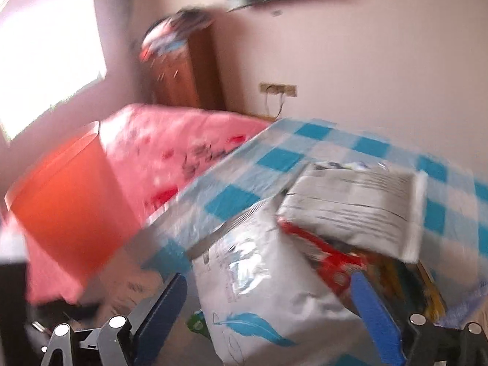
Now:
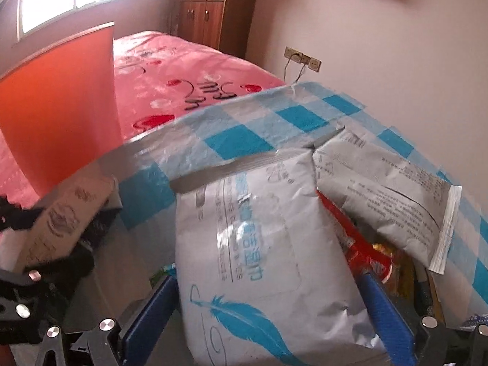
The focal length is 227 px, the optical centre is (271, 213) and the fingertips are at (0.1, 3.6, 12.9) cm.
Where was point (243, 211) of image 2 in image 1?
[234, 255]
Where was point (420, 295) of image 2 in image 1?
[415, 282]
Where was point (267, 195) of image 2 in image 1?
[245, 240]
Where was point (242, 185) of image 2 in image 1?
[230, 239]
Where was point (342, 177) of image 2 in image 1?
[312, 208]
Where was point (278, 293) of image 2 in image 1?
[264, 298]
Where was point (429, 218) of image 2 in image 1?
[393, 217]
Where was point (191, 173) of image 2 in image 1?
[198, 241]
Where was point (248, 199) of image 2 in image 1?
[234, 247]
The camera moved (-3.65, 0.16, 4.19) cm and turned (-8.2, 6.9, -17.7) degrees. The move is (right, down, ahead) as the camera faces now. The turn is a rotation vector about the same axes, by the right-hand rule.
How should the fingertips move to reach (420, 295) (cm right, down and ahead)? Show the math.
Same point in image 1: (415, 282)
Lens distortion: too large to triangulate
Depth by eye ≈ 14.6 cm
Right of the camera ≈ 12.2 cm
Down from the camera ≈ 6.7 cm
From the fingertips = (right, down, depth) - fingertips = (12.2, 6.7, 14.6) - (0.1, 3.6, 12.9) = (12.1, 3.1, 1.7) cm
Between the fingers? no
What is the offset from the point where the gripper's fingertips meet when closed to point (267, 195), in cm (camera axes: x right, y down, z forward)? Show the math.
Same point in image 1: (245, 240)
Lens distortion: small
With the camera's turn undone = (245, 240) rotated by (8.2, -6.9, 17.7) degrees = (215, 195)
Shift in x = 215 - 267 = -52 px
Pixels from centre = 215 - 271 = -56 px
Depth = (focal length · move right - pixels from centre · move ahead) / shift = (227 · (-3.65) - (-56) · 4.19) / (-52) = (-828.55 - (-234.64)) / (-52) = -593.91 / (-52) = 11.4 cm
Right of the camera = (x - centre x) · depth / focal length = (267 - 271) · 11.4 / 227 = -0.2 cm
Down from the camera = (y - centre y) · depth / focal length = (195 - 213) · 11.4 / 227 = -0.9 cm
From the fingertips = (right, down, depth) - fingertips = (-0.2, -0.9, 11.4) - (0.1, 3.6, 12.9) = (-0.3, -4.5, -1.5) cm
Between the fingers? no
